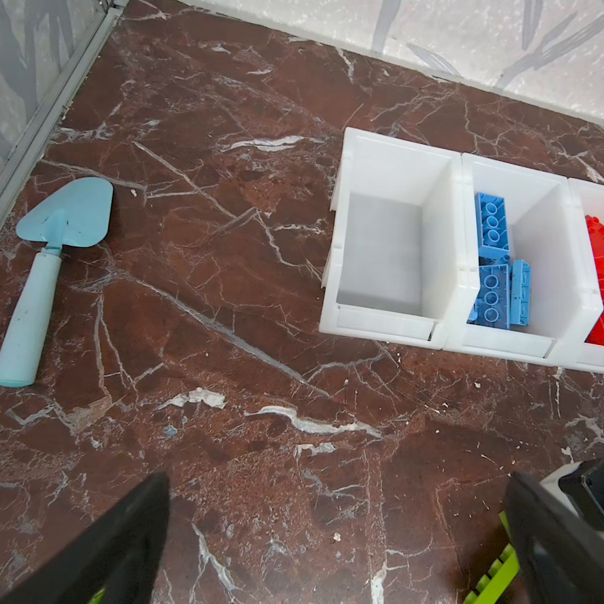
planar fingertip move to the pale blue trowel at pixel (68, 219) (inches) ... 9.3 left, 0.5 up
planar fingertip move to the lime green lego at pixel (495, 582) (inches) ... 5.2 right, 9.0 down
planar fingertip move to the blue lego at pixel (491, 210) (inches) ... 6.9 right, 0.2 up
camera depth of the lime green lego at pixel (495, 582) (inches) ... 10.9
tool tip to the blue lego at pixel (491, 210) along axis (inches) ... 12.2
